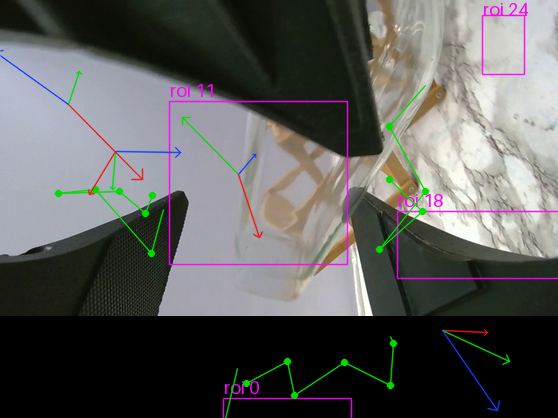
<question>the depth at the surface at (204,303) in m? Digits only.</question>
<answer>0.596</answer>
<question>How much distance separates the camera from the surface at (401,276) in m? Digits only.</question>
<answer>0.090</answer>
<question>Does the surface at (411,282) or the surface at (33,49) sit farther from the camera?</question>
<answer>surface at (33,49)</answer>
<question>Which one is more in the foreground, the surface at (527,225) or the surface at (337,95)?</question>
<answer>surface at (337,95)</answer>
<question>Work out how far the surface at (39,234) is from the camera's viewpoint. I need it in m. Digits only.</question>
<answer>0.568</answer>
